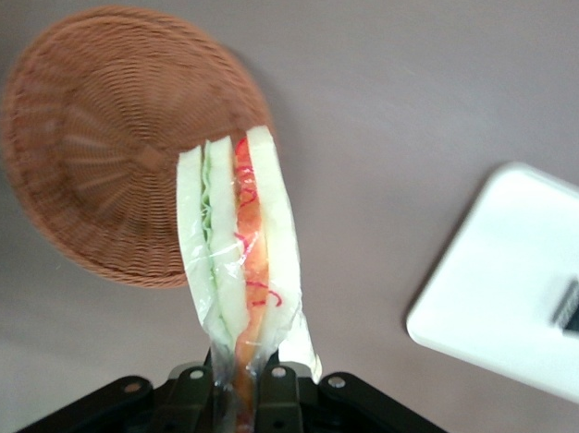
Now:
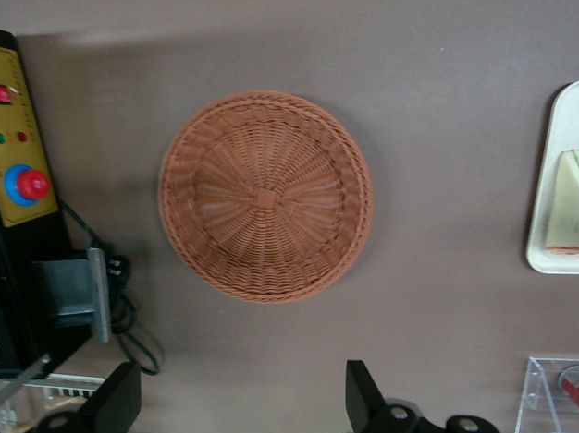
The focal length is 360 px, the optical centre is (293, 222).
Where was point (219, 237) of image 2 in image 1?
[78, 182]
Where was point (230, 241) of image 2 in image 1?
[91, 191]
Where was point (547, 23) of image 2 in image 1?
[517, 94]
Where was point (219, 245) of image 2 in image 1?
[74, 191]
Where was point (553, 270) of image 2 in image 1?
[425, 342]
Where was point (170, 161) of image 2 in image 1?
[30, 58]
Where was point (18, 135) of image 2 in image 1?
out of view
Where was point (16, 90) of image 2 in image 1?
out of view
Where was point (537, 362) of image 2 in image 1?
hidden
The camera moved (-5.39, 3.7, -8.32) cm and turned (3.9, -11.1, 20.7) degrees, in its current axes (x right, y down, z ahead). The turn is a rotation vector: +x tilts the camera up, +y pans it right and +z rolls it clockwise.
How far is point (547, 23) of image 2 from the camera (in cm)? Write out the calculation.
In image 1: (517, 94)
Lens distortion: small
Without the rotation = (517, 94) rotated by (-3.9, 11.1, -20.7) degrees = (551, 14)
Parallax in y = 14 - 23 = -9 px, too small to triangulate
Estimated depth ≈ 44.3 cm
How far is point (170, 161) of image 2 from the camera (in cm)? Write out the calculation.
In image 1: (30, 58)
Lens distortion: small
Without the rotation = (30, 58) rotated by (-3.9, 11.1, -20.7) degrees = (97, 181)
Parallax in x = 97 - 170 = -73 px
Pixels from centre = 97 - 293 = -196 px
Depth = (focal length × move right - pixels from centre × move ahead) / parallax = (360 × (-5.39) - (-196) × (-8.32)) / (-73) = (-1940.4 - 1630.72) / (-73) = -3571.12 / (-73) = 48.9 cm
